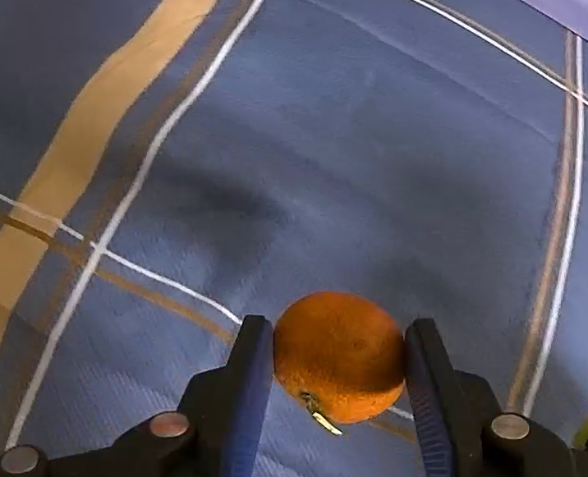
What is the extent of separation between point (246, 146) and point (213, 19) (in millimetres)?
78

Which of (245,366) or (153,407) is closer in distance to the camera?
(245,366)

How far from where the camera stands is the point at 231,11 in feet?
0.798

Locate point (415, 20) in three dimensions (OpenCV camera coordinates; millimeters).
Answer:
(70, -126, 268)

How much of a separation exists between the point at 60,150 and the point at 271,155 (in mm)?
94

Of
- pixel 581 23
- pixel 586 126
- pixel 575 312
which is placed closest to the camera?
pixel 575 312

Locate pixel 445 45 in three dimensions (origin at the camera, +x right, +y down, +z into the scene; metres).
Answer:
(0.086, -0.110, 0.265)

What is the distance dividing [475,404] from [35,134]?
0.203 metres

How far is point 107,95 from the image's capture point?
0.214m

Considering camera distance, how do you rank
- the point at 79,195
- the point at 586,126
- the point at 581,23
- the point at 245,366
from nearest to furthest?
1. the point at 245,366
2. the point at 79,195
3. the point at 586,126
4. the point at 581,23

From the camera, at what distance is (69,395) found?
171mm

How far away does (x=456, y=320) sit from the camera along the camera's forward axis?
21.1cm

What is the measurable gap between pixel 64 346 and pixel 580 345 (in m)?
0.233

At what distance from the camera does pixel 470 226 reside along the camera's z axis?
0.746ft

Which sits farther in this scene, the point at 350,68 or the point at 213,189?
the point at 350,68

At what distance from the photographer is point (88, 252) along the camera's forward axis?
19.0cm

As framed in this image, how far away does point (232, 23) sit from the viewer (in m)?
0.241

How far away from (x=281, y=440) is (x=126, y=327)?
0.237 ft

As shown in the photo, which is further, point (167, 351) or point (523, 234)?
point (523, 234)

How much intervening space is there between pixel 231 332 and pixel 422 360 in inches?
4.24

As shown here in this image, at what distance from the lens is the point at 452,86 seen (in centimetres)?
25.5

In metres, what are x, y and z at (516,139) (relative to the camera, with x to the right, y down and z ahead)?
(0.121, -0.053, 0.252)

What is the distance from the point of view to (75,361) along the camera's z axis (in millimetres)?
176
